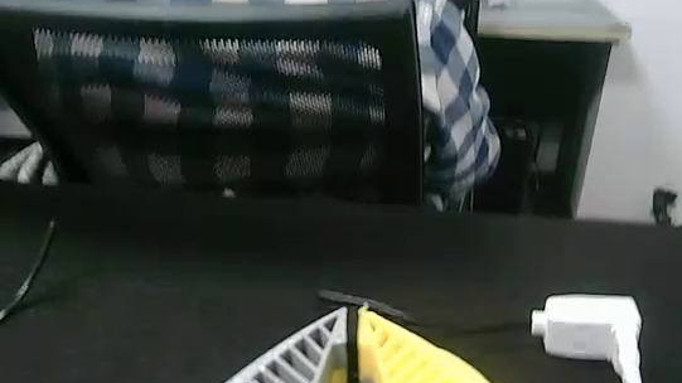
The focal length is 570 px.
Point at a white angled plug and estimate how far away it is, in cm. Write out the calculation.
Position in the image: (586, 329)
Edge pixels: (545, 347), (638, 347)
Size in the image = 638 - 545 = 93 px
True size: about 4.7 cm
Depth = focal length * true size / size in the image = 570 * 4.7 / 93 = 28.8 cm
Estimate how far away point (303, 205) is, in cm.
46.9
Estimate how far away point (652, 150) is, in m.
1.536
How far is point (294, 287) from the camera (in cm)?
36.9
